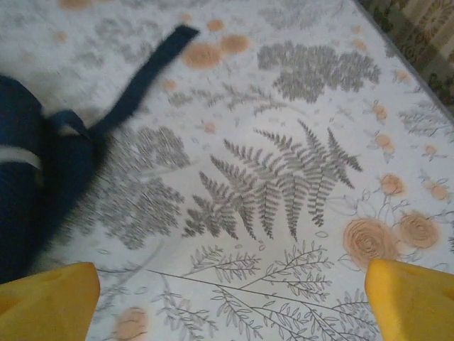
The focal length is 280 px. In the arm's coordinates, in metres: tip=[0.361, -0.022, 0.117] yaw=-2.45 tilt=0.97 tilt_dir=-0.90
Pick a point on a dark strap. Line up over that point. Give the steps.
Dark strap: at (142, 78)
Spot straight below the gripper: (227, 304)
Error right in the picture: about -0.081 m
Error up in the picture: about 0.201 m
Picture right, in the arm's axes = (cos(yaw), sin(yaw)) = (cos(-2.45), sin(-2.45)) = (-0.770, -0.638)
Picture up, in the arm's axes = (-sin(yaw), cos(yaw)) = (0.638, -0.770)
Move = error right * picture right + error up * picture up = -0.081 * (-0.770, -0.638) + 0.201 * (0.638, -0.770) = (0.191, -0.103) m
New position = tip + move = (0.361, -0.022) + (0.191, -0.103) = (0.552, -0.125) m
Length of the move = sqrt(0.191^2 + (-0.103)^2) = 0.217 m
Lined up before the move (within 0.02 m)? 0.217 >= 0.02, so no
